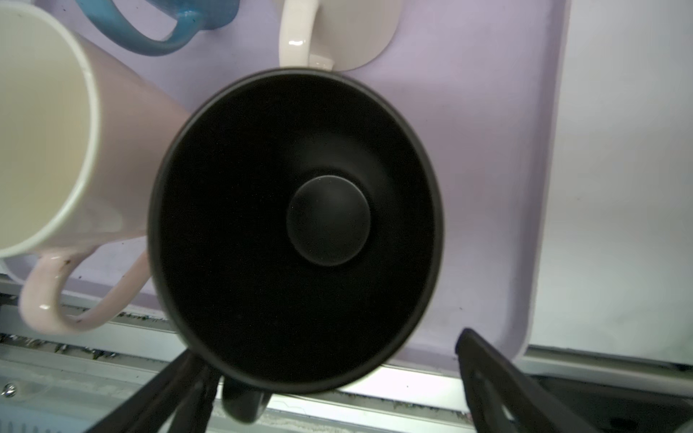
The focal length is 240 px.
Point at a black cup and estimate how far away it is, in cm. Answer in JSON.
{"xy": [297, 209], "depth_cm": 16.0}
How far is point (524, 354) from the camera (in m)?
0.159
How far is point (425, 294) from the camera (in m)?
0.067
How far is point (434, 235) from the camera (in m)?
0.068
